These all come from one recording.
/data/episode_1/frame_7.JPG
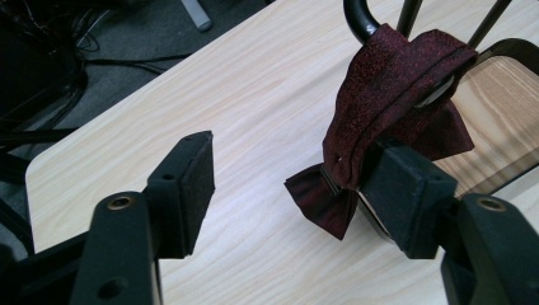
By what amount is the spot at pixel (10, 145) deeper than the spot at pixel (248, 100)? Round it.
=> about 0.71 metres
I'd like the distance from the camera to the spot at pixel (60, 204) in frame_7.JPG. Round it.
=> about 0.33 metres
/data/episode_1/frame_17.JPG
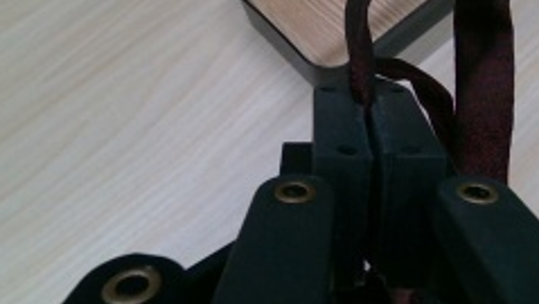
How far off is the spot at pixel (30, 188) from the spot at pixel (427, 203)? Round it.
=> about 0.27 metres
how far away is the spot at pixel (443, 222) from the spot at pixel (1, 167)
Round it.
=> about 0.30 metres
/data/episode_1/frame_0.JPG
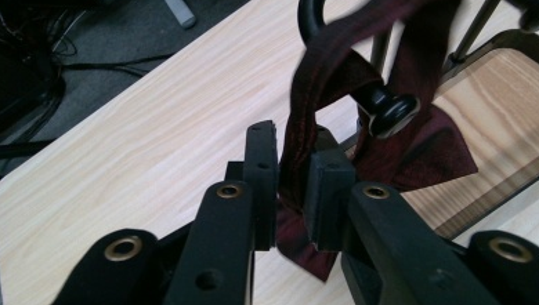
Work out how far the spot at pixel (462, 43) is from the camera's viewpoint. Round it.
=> about 0.22 metres
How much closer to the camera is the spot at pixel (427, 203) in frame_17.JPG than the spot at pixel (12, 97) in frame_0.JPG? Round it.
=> 1.11 metres
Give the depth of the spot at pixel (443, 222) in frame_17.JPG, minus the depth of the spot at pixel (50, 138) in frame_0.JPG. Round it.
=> -1.16 metres
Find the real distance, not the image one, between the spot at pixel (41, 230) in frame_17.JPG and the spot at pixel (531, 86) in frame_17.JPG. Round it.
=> about 0.28 metres
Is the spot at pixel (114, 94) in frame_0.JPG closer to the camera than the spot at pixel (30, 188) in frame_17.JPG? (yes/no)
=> no
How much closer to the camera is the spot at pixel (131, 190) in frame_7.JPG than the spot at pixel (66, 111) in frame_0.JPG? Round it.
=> 0.95 metres
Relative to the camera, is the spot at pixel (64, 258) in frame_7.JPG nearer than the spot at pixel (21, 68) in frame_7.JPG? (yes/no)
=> yes
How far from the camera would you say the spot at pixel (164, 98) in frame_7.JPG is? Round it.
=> about 0.35 metres
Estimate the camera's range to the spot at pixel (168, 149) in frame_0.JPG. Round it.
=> about 0.31 metres
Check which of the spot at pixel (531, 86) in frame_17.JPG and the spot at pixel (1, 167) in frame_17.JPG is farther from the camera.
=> the spot at pixel (1, 167) in frame_17.JPG
